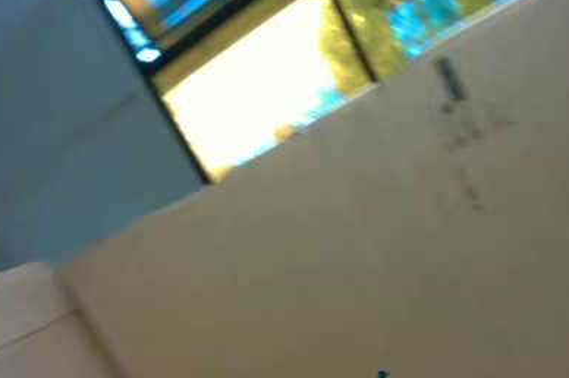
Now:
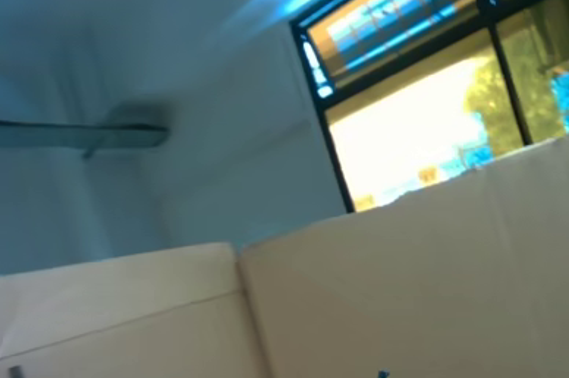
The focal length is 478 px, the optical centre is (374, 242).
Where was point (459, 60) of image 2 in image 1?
[291, 2]
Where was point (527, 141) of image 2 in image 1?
[376, 80]
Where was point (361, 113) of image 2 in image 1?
[197, 75]
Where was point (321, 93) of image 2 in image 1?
[144, 56]
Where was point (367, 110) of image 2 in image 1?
[203, 70]
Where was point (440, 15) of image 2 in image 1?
out of view
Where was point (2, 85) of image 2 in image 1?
out of view
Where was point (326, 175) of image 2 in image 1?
[173, 148]
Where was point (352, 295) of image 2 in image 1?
[201, 291]
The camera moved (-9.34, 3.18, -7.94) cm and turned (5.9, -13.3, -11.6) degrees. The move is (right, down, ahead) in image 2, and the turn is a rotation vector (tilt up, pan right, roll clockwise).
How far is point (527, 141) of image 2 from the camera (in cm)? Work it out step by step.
Match in image 1: (376, 80)
Lens distortion: small
Corrected for the turn = (376, 80) rotated by (-5.9, 13.3, 11.6) degrees = (515, 143)
Shift in x = 515 - 527 = -12 px
Pixels from centre = 515 - 374 = 141 px
Depth = (focal length * move right - pixels from centre * move ahead) / shift = (478 * (-9.34) - 141 * (-7.94)) / (-12) = (-4464.52 - (-1119.54)) / (-12) = -3344.98 / (-12) = 278.7 cm
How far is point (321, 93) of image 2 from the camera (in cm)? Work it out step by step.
Match in image 1: (144, 56)
Lens distortion: small
Corrected for the turn = (144, 56) rotated by (-5.9, 13.3, 11.6) degrees = (306, 94)
Shift in x = 306 - 321 = -15 px
Pixels from centre = 306 - 374 = -68 px
Depth = (focal length * move right - pixels from centre * move ahead) / shift = (478 * (-9.34) - (-68) * (-7.94)) / (-15) = (-4464.52 - 539.92) / (-15) = -5004.44 / (-15) = 333.6 cm
